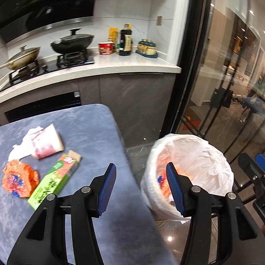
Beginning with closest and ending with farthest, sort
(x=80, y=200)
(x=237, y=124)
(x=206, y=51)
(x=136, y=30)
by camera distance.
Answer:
(x=80, y=200) < (x=237, y=124) < (x=206, y=51) < (x=136, y=30)

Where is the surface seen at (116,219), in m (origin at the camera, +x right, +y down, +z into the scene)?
(-0.033, 0.164, 0.195)

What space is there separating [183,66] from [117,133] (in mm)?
705

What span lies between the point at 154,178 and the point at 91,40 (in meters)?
0.902

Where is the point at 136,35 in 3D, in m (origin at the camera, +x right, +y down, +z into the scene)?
(0.017, -0.930, 0.947)

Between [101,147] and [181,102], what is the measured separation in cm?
73.8

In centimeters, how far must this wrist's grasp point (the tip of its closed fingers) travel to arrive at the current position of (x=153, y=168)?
15.7

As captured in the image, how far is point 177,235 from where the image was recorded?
2.141ft

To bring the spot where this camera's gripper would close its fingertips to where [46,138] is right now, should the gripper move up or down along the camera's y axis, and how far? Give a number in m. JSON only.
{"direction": "up", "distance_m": 0.022}

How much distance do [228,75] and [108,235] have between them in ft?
2.496

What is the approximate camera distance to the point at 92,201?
6.8 centimetres

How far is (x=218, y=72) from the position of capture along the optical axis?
498 mm

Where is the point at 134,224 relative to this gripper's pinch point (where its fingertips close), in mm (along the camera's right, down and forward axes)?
(-8, 139, 61)

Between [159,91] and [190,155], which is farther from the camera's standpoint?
[159,91]

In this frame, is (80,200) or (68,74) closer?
(80,200)

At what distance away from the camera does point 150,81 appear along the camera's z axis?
2.436 feet

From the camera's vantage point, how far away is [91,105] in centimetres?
44.7

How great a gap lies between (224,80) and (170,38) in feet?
1.560

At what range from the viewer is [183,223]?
718 millimetres

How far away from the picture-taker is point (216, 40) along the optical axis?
42.7cm

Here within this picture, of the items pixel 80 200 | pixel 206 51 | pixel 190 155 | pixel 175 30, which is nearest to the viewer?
pixel 80 200

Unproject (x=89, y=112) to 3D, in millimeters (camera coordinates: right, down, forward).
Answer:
(-150, -67, 412)

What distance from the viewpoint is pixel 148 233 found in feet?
0.582

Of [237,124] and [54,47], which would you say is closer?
[237,124]

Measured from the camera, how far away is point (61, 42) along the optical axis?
0.406 metres

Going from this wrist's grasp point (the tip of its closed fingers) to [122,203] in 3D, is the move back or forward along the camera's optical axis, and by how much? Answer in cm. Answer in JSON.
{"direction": "forward", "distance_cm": 9.1}

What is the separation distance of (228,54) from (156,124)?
0.789 meters
